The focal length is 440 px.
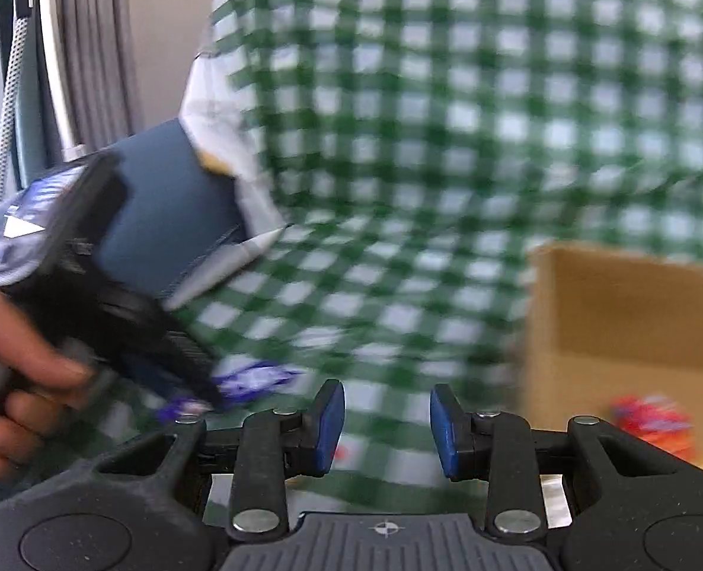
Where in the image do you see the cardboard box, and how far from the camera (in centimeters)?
(659, 306), 29.8 centimeters

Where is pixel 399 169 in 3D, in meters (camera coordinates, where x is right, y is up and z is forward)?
(0.060, 0.148, 0.549)

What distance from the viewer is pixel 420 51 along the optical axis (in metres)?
0.495

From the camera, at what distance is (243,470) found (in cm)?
7.2

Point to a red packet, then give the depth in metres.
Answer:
(653, 418), 0.251 metres

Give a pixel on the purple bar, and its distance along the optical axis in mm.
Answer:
(249, 380), 355 mm

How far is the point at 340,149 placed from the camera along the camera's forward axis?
559 millimetres

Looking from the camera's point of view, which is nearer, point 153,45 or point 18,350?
point 18,350

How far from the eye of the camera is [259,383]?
35.7cm

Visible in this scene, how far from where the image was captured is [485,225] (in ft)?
1.744

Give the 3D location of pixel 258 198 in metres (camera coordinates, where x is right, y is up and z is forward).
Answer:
(-0.105, 0.097, 0.485)

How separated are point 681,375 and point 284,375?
35.9 centimetres

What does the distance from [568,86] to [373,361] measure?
0.405 m

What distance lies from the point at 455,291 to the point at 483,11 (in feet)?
1.172

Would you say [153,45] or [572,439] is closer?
[572,439]

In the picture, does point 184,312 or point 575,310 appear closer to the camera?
point 575,310

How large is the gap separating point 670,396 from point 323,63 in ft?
1.739

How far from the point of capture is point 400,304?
45.1cm

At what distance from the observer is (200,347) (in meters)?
0.265

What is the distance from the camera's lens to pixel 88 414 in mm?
304
